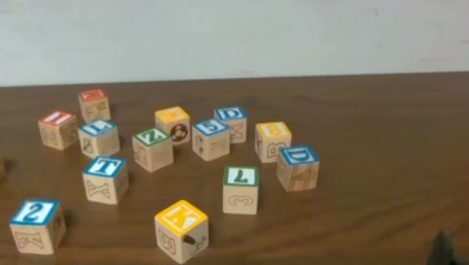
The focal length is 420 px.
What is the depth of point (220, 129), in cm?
42.7
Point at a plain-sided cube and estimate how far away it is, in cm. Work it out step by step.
Position in the image: (180, 221)
Opposite edges: (168, 208), (196, 253)
Size in the image = sqrt((196 - 168)^2 + (253 - 208)^2) = 53 px
Actual size ≈ 4.0 cm
Depth = focal length * actual size / size in the image = 420 * 4.0 / 53 = 31.7 cm
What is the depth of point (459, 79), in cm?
61.6
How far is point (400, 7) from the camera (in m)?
0.590
